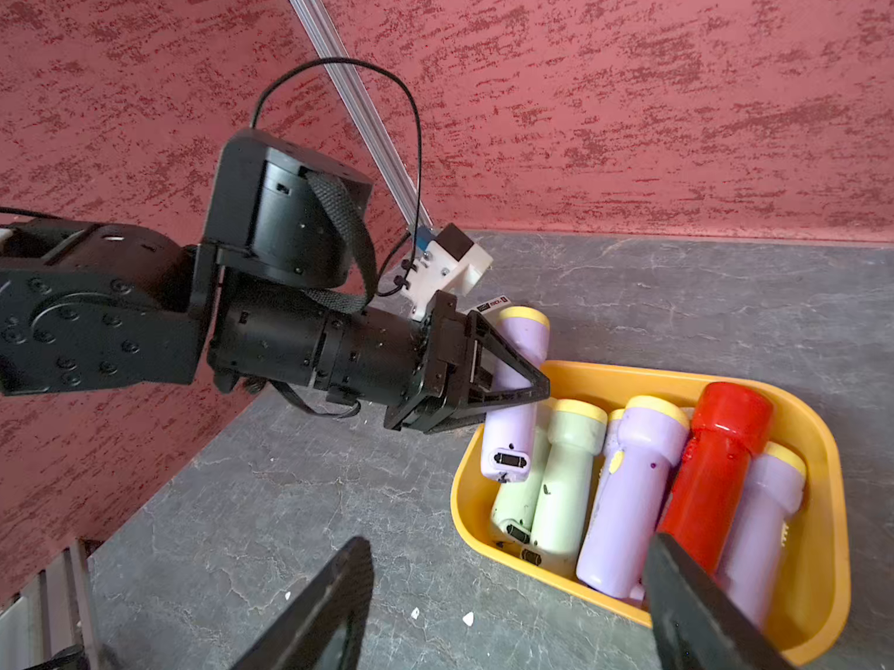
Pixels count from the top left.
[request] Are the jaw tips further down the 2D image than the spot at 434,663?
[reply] No
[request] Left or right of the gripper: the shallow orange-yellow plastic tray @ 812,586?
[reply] Right
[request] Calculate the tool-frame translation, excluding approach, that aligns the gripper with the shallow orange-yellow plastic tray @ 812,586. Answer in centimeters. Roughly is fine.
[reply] 18 cm right, 13 cm down
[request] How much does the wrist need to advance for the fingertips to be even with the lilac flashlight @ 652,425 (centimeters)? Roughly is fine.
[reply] 15 cm
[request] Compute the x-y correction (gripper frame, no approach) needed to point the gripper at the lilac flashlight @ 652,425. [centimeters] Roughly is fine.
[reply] 10 cm right, 8 cm down
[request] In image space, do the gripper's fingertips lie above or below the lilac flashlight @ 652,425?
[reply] Below
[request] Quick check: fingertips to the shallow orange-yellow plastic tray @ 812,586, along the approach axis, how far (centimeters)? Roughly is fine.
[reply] 8 cm
